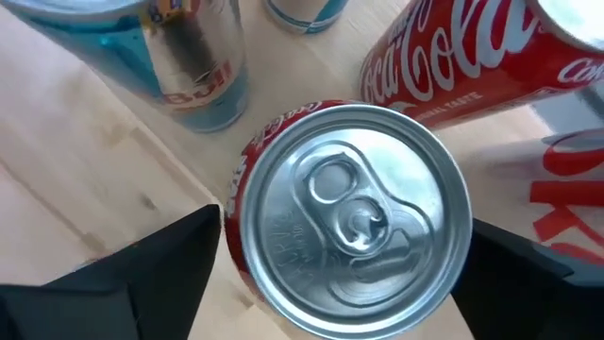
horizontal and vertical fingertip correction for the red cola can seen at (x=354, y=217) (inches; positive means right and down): (+0.1, -0.8)
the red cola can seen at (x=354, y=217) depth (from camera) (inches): 2.8
